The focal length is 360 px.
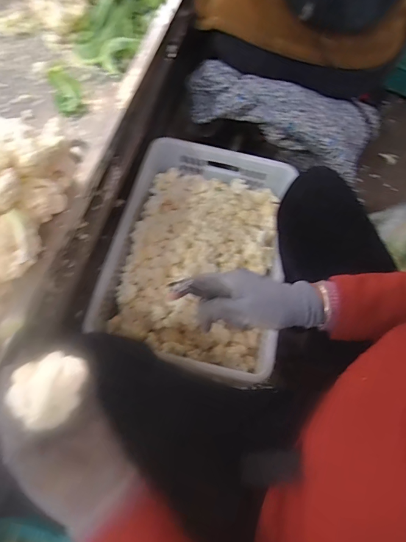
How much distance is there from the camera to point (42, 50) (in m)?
0.823

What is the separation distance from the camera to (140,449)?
404 millimetres

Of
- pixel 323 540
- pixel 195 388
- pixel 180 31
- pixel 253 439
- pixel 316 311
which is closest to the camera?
pixel 323 540

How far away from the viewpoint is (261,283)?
0.400m

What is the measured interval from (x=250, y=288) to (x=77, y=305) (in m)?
0.427

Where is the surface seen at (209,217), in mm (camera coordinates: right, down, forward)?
(15, -121, 822)

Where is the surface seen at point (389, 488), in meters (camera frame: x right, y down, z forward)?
(0.122, 0.142, 0.237)

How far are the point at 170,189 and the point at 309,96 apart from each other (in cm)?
36.9

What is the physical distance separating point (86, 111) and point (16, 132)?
0.265m

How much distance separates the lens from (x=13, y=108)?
732 millimetres

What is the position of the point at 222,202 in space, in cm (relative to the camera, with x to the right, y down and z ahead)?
(4.7, -16.3, 85.4)

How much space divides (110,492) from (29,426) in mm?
91

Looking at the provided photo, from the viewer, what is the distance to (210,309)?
405mm

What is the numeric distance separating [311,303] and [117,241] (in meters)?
0.509

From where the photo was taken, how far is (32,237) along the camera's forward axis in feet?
1.597

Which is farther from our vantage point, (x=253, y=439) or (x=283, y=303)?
(x=253, y=439)

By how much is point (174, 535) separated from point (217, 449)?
110mm

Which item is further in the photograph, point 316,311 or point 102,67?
point 102,67

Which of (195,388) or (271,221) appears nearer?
(195,388)

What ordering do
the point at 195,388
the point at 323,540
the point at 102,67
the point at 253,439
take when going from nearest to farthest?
the point at 323,540 → the point at 253,439 → the point at 195,388 → the point at 102,67

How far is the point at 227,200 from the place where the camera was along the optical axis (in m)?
0.859

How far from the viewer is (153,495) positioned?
0.336 metres

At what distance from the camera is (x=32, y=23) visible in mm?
855
